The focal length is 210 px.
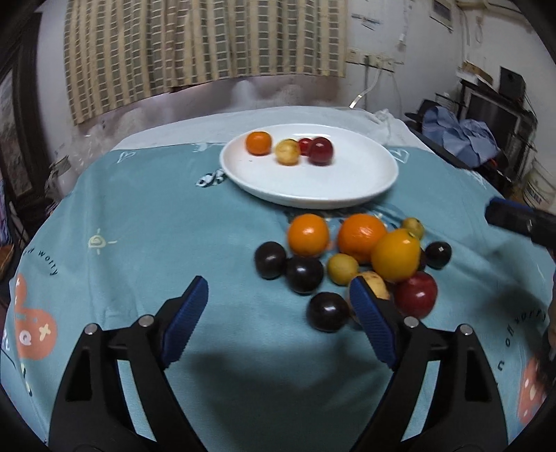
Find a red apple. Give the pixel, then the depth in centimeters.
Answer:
(415, 295), 12.2 centimeters

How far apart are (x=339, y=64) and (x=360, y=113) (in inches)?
17.47

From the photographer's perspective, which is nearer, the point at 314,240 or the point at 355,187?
the point at 314,240

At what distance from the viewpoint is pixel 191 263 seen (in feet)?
0.609

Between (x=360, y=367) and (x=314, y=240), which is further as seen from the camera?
(x=314, y=240)

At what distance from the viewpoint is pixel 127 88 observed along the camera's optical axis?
69.7 cm

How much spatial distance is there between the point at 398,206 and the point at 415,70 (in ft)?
4.389

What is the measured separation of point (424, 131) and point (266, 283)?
3.768ft

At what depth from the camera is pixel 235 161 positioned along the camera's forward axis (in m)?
0.304

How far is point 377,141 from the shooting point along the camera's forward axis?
0.384 m

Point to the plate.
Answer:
(348, 188)

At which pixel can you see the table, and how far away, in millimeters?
[139, 226], 220 millimeters

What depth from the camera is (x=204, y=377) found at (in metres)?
0.111

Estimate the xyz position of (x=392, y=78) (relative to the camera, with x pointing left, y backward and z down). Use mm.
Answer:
(-687, -933, -856)

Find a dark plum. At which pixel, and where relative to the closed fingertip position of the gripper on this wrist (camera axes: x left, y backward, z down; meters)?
(328,311), offset (-0.034, 0.001, 0.025)

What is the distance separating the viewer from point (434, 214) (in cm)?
22.2

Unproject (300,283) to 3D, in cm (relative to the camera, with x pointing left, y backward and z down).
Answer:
(-1.7, -15.3, 4.6)

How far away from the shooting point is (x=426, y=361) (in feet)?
0.148

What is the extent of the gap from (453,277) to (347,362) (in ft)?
0.461

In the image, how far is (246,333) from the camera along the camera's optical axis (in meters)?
0.139

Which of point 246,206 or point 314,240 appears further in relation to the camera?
point 246,206
